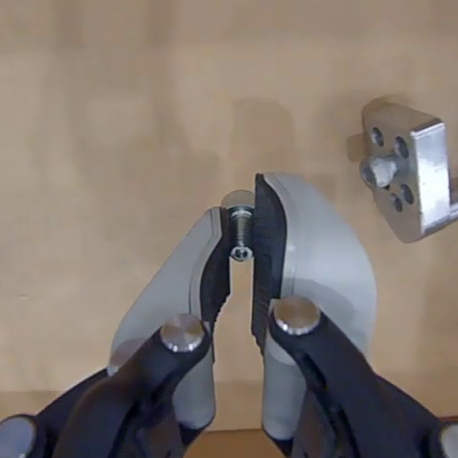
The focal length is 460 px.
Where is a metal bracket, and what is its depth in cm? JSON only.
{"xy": [407, 173], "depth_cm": 13.0}
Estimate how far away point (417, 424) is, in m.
0.075
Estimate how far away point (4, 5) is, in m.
0.123
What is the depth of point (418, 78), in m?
0.139
